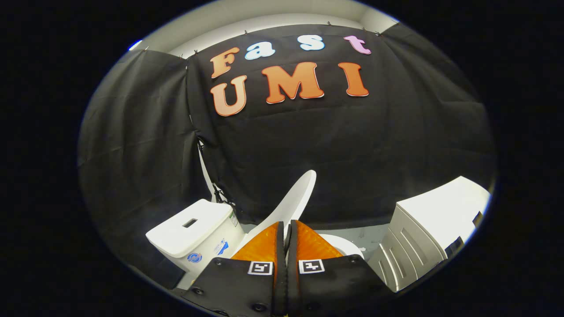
| closer to camera (point (275, 175) vs point (336, 141)) | point (336, 141) |
| 3D dist point (361, 199) to point (275, 175) | 73.7 cm |
| viewer distance to point (246, 170) | 116.1 cm |
| which nearer point (208, 103) vs point (234, 77) | point (234, 77) |
| depth to point (361, 199) | 103.5 cm |
| camera depth of point (352, 202) | 106.3 cm |
| point (352, 202) to point (246, 170) straight line | 93.3 cm |
